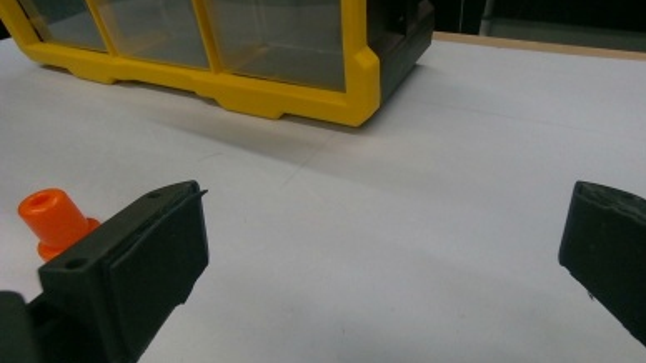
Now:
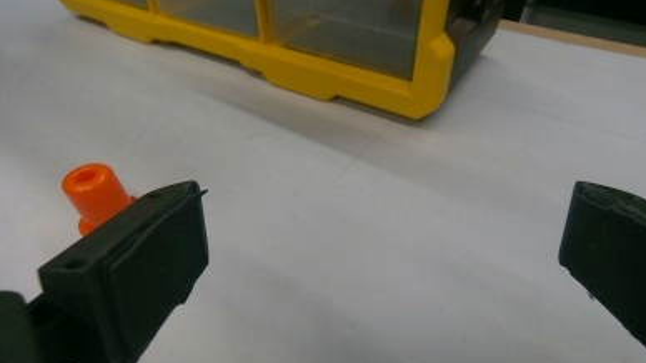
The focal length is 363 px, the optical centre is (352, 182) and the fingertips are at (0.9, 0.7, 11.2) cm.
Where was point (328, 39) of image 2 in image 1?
[275, 63]
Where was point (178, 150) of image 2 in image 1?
[136, 176]
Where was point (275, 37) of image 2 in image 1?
[224, 66]
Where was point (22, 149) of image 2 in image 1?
out of view
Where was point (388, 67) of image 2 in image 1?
[329, 83]
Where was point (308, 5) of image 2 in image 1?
[256, 36]
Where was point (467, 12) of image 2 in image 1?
[393, 27]
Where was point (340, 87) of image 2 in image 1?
[286, 105]
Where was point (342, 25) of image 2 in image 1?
[288, 50]
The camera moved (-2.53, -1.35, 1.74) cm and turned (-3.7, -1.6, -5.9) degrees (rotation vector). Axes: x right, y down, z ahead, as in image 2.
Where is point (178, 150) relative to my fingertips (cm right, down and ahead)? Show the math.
Match in image 1: (136, 176)
Lens distortion: small
Corrected for the turn = (136, 176) rotated by (3.7, 1.6, 5.9) degrees = (151, 131)
Shift in x = 151 - 178 = -27 px
Pixels from centre = 151 - 352 = -201 px
Depth = (focal length * move right - pixels from centre * move ahead) / shift = (363 * (-2.53) - (-201) * 1.74) / (-27) = (-918.39 - (-349.74)) / (-27) = -568.65 / (-27) = 21.1 cm
Right of the camera = (x - centre x) * depth / focal length = (178 - 352) * 21.1 / 363 = -10.1 cm
Down from the camera = (y - centre y) * depth / focal length = (150 - 182) * 21.1 / 363 = -1.9 cm
From the fingertips = (right, down, depth) - fingertips = (-10.1, -1.9, 21.1) - (0.9, 0.7, 11.2) = (-11.0, -2.6, 9.9) cm
Is that point where the fingertips would close? no
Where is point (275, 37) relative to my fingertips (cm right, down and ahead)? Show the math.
Match in image 1: (224, 66)
Lens distortion: small
Corrected for the turn = (224, 66) rotated by (3.7, 1.6, 5.9) degrees = (246, 28)
Shift in x = 246 - 275 = -29 px
Pixels from centre = 246 - 352 = -106 px
Depth = (focal length * move right - pixels from centre * move ahead) / shift = (363 * (-2.53) - (-106) * 1.74) / (-29) = (-918.39 - (-184.44)) / (-29) = -733.95 / (-29) = 25.3 cm
Right of the camera = (x - centre x) * depth / focal length = (275 - 352) * 25.3 / 363 = -5.4 cm
Down from the camera = (y - centre y) * depth / focal length = (37 - 182) * 25.3 / 363 = -10.1 cm
From the fingertips = (right, down, depth) - fingertips = (-5.4, -10.1, 25.3) - (0.9, 0.7, 11.2) = (-6.3, -10.8, 14.1) cm
Is that point where the fingertips would close? no
